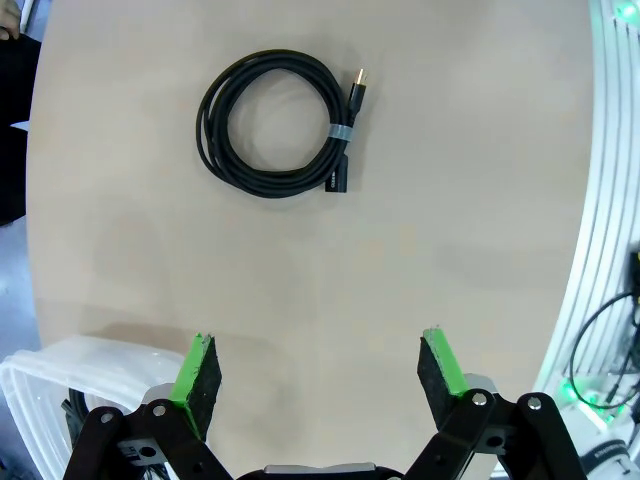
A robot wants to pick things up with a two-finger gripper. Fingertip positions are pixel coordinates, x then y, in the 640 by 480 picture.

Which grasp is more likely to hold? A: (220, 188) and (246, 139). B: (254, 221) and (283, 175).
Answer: A

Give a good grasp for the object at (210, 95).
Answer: [[231, 198], [258, 153]]

